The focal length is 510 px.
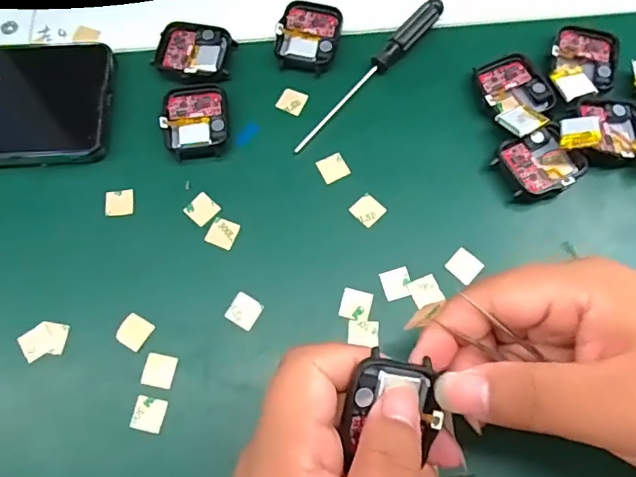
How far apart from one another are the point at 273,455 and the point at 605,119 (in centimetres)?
25.6

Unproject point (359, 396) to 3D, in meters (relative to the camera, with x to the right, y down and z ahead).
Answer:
(0.016, 0.061, 0.195)

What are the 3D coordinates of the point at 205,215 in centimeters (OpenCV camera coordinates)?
(-6.3, -1.3, 28.5)

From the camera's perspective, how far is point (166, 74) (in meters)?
0.31

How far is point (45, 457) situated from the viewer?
24.8 cm

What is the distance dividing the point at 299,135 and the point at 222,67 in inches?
2.57

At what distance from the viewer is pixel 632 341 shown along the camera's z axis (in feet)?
0.58

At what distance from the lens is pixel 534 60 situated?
0.997 feet

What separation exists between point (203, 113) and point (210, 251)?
84mm

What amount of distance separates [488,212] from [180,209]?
171 millimetres

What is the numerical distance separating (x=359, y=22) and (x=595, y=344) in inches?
9.29

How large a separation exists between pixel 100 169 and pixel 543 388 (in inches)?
9.96

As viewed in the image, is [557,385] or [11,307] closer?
[557,385]

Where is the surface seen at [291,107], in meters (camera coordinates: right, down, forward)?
(-0.016, -0.079, 0.308)

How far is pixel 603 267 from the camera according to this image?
19.3cm

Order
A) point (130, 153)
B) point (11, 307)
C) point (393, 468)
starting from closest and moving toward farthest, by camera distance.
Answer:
point (393, 468), point (11, 307), point (130, 153)

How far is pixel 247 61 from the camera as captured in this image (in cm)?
31.5

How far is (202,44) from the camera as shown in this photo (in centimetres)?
31.6

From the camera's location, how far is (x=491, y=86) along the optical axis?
29.9 centimetres

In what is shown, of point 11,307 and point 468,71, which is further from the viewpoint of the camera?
point 468,71

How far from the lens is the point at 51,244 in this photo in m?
0.28

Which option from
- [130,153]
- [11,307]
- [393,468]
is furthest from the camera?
[130,153]
